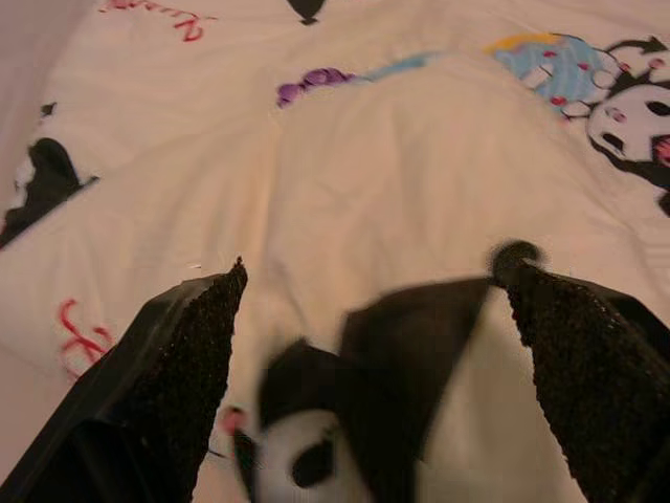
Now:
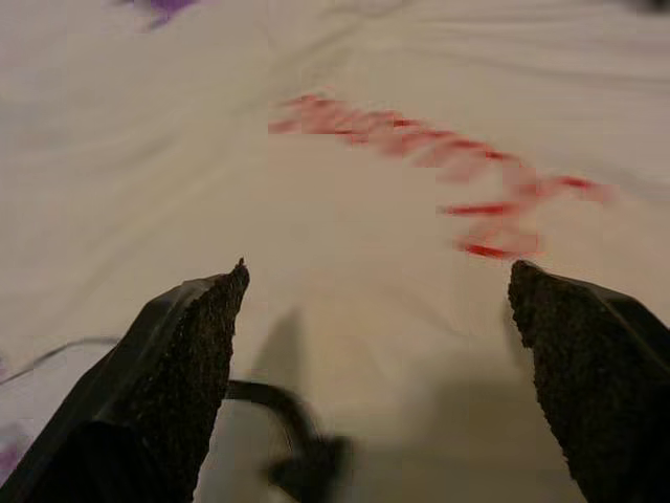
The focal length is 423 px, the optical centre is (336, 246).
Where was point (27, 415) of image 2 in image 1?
out of view
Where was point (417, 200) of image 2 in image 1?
hidden
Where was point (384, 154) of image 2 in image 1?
hidden
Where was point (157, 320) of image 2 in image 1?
on the gripper
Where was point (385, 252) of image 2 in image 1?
hidden
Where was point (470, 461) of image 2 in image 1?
out of view
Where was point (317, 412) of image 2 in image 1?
out of view
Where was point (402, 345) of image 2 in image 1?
out of view
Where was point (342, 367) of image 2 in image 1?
out of view
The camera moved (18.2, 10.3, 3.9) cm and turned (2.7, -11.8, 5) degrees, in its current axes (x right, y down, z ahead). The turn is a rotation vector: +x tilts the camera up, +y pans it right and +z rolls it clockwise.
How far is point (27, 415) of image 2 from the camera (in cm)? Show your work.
Match in image 1: out of view, so can't triangulate
Depth ≈ 13.5 cm
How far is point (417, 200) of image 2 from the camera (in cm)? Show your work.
Match in image 1: hidden, so can't triangulate
Depth ≈ 15.2 cm
